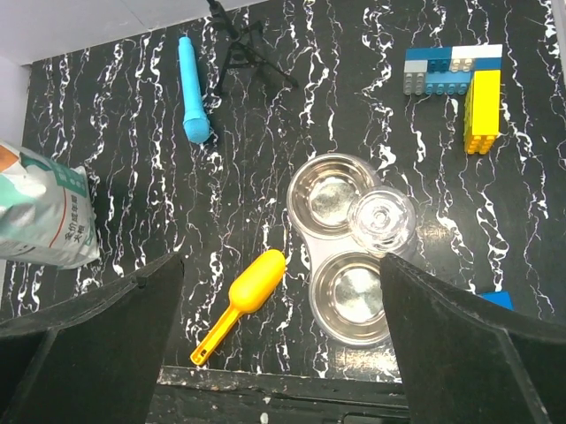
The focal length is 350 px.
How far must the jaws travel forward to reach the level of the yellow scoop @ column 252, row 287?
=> About 19.3 cm.
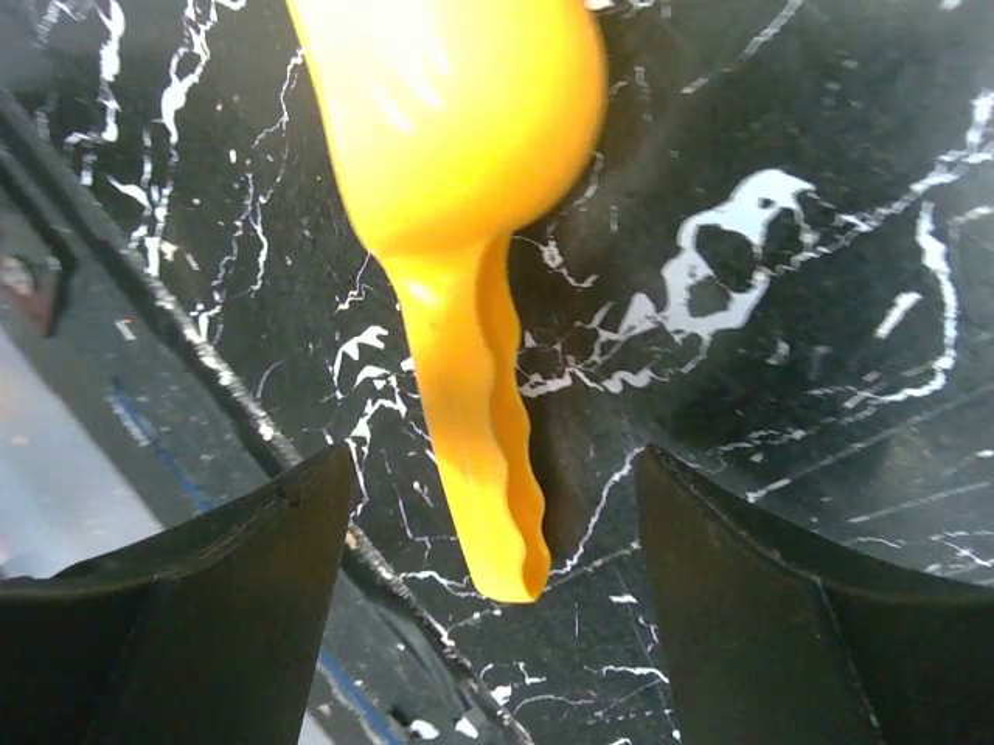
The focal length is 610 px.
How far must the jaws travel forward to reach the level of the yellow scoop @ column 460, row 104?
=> About 1.8 cm.
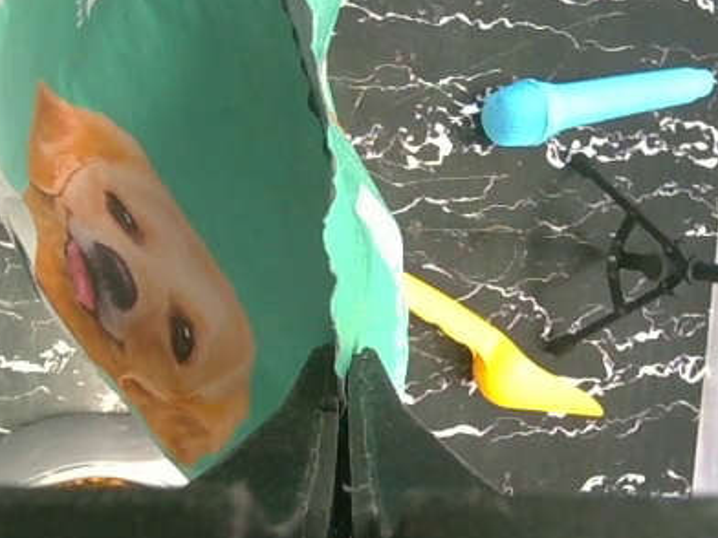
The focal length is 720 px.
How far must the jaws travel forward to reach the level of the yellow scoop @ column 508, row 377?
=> About 19.8 cm.
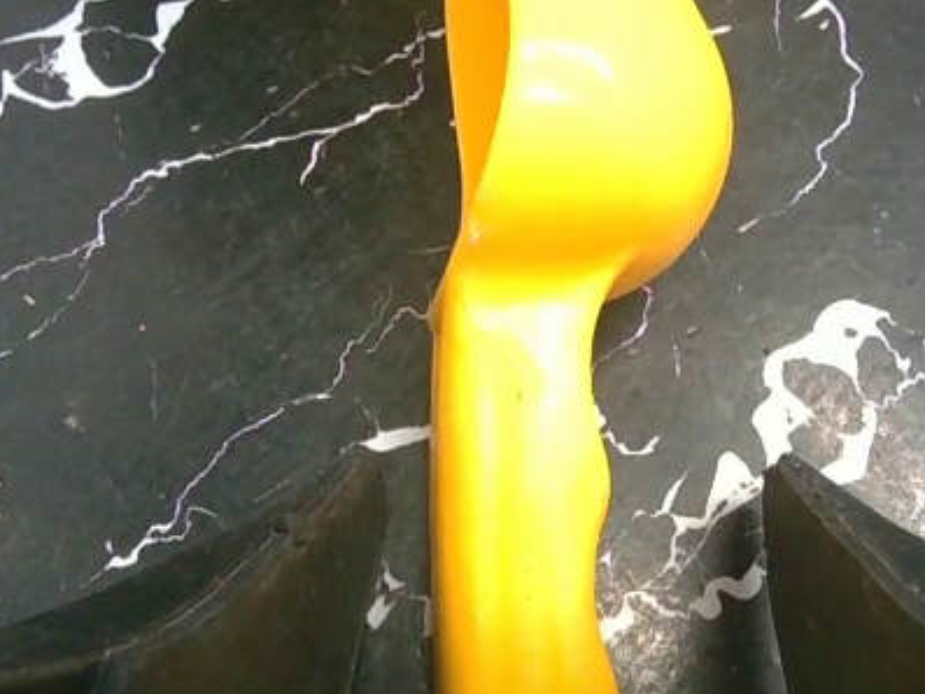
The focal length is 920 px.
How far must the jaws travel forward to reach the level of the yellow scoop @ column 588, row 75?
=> About 2.6 cm.
